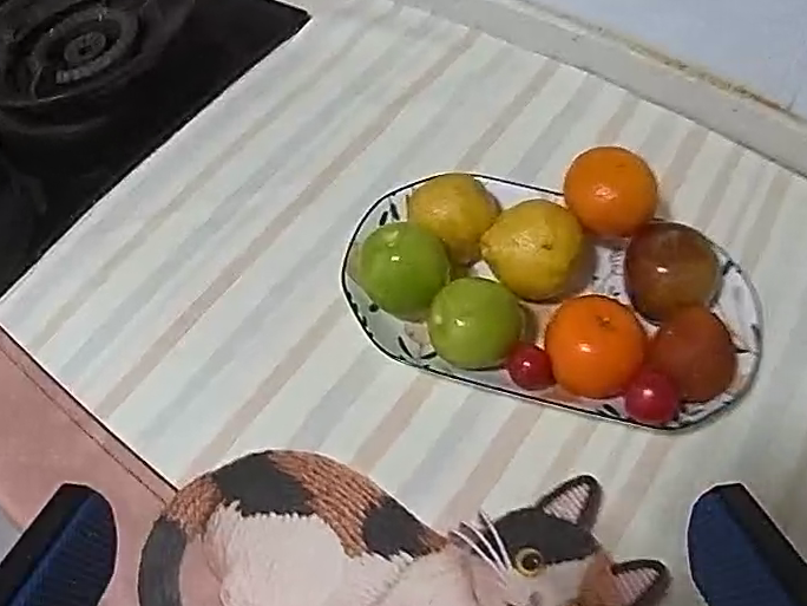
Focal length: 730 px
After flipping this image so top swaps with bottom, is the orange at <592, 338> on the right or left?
right
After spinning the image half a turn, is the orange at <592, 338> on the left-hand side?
yes
